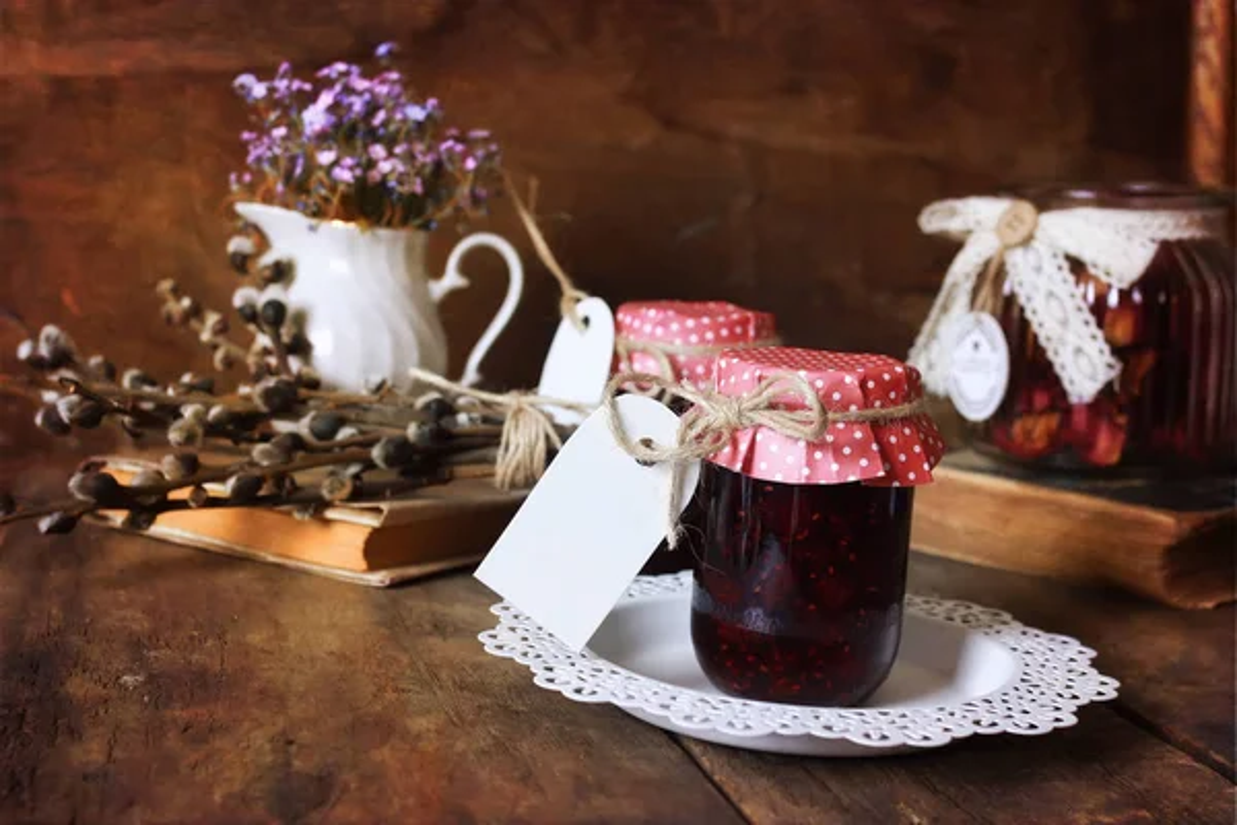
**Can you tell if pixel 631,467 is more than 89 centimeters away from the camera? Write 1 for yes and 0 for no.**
0

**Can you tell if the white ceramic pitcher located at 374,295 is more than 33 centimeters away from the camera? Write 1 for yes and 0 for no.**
1

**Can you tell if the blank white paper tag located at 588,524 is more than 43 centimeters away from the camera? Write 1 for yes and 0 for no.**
1

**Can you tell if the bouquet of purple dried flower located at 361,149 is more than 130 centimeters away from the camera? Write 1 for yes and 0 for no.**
0

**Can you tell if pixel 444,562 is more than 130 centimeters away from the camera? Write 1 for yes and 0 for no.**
0

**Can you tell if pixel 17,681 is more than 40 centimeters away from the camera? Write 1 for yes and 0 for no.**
1

